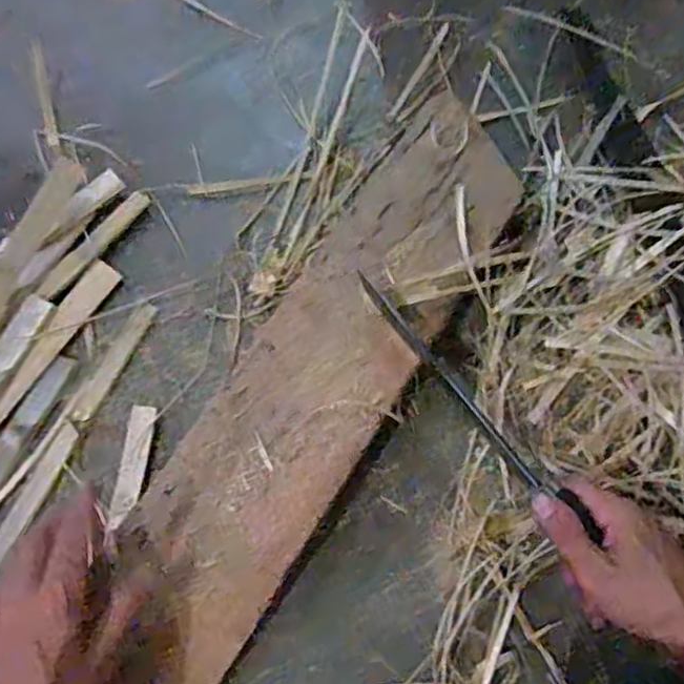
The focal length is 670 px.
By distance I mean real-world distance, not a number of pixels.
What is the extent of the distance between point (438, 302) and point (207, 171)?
10.03 inches

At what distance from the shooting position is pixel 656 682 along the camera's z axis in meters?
0.492

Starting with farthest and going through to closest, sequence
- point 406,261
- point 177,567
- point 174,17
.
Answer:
1. point 174,17
2. point 406,261
3. point 177,567

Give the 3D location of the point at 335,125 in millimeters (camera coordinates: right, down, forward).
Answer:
(-5, -202, 633)

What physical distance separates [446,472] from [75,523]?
0.955 feet

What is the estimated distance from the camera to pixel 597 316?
0.544 meters

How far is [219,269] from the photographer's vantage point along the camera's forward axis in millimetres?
593

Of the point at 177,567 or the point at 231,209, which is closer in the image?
the point at 177,567

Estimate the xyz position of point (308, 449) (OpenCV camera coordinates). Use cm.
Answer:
(-2.4, 7.9, 50.0)

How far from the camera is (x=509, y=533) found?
1.686ft

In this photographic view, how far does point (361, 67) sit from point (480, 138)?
0.155 m

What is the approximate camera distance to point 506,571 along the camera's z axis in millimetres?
508

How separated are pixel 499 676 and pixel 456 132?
1.417 feet

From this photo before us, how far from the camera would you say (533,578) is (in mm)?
503

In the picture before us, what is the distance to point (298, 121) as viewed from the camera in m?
0.639

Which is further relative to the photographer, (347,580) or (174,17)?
(174,17)

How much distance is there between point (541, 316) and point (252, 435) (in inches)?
10.00

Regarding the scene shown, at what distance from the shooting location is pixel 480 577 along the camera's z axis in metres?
0.509

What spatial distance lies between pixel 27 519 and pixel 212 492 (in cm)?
15.2

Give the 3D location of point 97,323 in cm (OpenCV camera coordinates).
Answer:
(-20.5, -1.6, 58.1)

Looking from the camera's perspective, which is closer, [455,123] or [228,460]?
[228,460]

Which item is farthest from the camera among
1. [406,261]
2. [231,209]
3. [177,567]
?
[231,209]

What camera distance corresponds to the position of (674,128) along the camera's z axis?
0.633 meters
